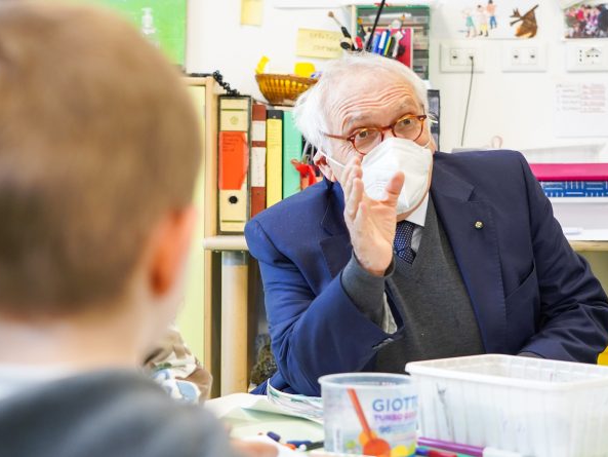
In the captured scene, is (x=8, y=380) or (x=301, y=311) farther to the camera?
(x=301, y=311)

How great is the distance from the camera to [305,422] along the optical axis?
104 cm

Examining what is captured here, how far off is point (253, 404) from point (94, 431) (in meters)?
0.71

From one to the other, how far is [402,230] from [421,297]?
14 centimetres

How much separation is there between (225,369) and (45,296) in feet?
6.81

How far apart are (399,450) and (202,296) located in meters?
1.83

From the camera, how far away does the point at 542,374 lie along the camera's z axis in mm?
1000

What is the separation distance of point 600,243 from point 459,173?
2.95 feet

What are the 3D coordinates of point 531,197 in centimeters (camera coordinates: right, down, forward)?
(41, -6, 157)

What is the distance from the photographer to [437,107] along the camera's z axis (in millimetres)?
2897

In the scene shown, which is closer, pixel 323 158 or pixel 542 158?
pixel 323 158

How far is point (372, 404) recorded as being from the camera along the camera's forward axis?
0.83 metres

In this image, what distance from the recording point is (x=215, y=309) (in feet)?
9.02

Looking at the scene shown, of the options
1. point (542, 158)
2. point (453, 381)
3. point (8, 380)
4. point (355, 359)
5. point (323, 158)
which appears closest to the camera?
point (8, 380)

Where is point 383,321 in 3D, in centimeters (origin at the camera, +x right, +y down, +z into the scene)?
(12, 15, 136)

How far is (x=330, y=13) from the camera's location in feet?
9.87

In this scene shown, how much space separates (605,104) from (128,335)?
2750 millimetres

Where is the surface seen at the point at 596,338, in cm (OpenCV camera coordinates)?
(48, 18, 143)

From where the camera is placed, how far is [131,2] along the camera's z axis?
10.1 ft

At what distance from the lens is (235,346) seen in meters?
2.50

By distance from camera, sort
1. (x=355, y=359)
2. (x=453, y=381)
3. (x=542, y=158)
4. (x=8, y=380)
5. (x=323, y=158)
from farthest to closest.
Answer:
(x=542, y=158)
(x=323, y=158)
(x=355, y=359)
(x=453, y=381)
(x=8, y=380)

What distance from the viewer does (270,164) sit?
272 cm
